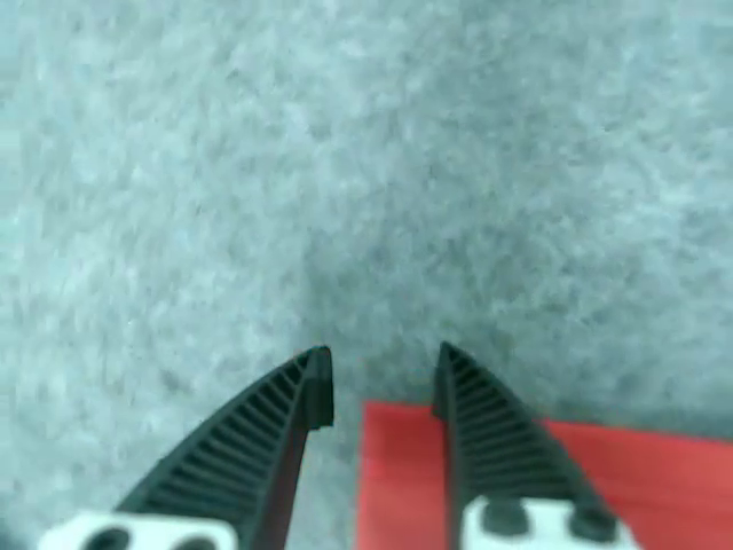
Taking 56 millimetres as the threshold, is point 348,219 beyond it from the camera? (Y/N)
Y
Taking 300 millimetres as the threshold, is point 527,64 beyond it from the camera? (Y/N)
N
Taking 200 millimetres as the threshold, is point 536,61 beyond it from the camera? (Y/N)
N
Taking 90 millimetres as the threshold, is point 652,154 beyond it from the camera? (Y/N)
Y
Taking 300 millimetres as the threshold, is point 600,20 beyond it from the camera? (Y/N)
N
